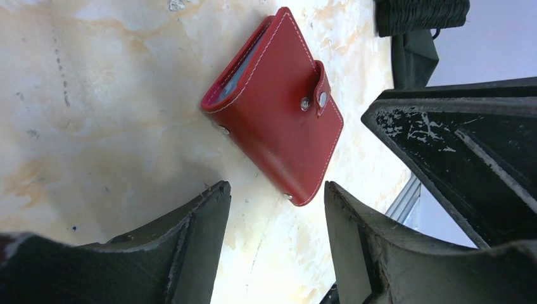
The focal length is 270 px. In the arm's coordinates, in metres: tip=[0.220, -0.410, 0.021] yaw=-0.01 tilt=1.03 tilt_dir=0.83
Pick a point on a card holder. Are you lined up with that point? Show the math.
Card holder: pixel (269, 104)
Where the gripper would land if lowered vertically: (242, 179)
Error right in the picture ≈ 0.001 m
Error up in the picture ≈ 0.044 m
Picture right, in the arm's axes = (cos(yaw), sin(yaw)) = (cos(-0.01), sin(-0.01)) = (1.000, -0.010)
Picture up, in the arm's axes = (-sin(yaw), cos(yaw)) = (0.010, 1.000)
Move = error right × picture right + error up × picture up = 0.001 × (1.000, -0.010) + 0.044 × (0.010, 1.000) = (0.001, 0.044) m
New position = tip + move = (0.220, -0.410) + (0.001, 0.044) = (0.221, -0.366) m
Length of the move = √(0.001² + 0.044²) = 0.044 m
Lined up (within 0.02 m)? 0.044 ≥ 0.02, so no
